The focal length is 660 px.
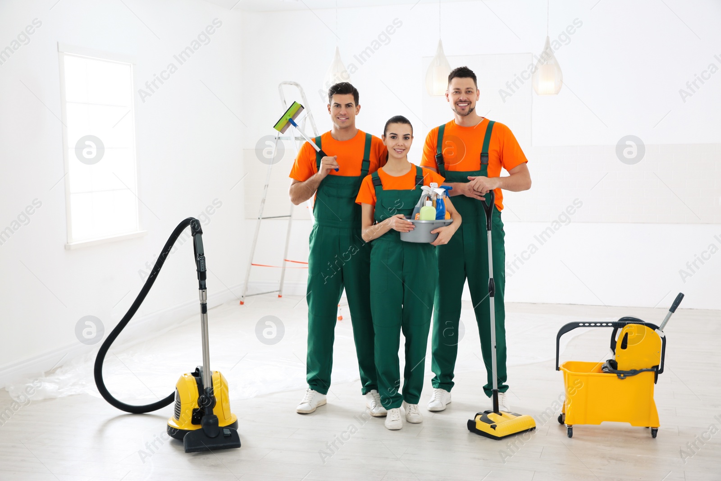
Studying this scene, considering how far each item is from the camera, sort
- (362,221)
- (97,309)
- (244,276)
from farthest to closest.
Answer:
(244,276) → (97,309) → (362,221)

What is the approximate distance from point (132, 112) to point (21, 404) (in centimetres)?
230

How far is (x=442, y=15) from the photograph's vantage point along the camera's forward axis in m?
5.97

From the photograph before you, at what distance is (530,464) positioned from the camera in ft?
9.10

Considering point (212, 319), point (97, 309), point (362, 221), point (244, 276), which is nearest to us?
point (362, 221)

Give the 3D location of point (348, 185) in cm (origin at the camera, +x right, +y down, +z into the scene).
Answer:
(-6, -27, 321)

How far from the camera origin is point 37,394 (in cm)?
368

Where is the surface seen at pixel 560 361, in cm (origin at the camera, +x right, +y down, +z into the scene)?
(132, 80, 436)

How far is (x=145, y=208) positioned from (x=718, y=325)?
4.56 m

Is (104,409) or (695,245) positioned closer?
(104,409)

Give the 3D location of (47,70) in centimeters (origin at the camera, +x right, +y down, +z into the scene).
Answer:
(-193, -105, 407)

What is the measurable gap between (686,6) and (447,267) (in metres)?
3.82

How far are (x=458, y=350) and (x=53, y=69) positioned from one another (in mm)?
3220

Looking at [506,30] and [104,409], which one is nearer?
[104,409]

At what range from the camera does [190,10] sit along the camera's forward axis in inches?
220

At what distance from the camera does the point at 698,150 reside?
5625 mm

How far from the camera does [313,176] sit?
3195mm

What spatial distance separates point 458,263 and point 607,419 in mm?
988

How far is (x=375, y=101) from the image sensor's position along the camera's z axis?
20.3 ft

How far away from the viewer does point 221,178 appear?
20.0 feet

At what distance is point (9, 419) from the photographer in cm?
333

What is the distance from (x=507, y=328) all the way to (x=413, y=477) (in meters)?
2.67

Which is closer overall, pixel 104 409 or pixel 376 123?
pixel 104 409
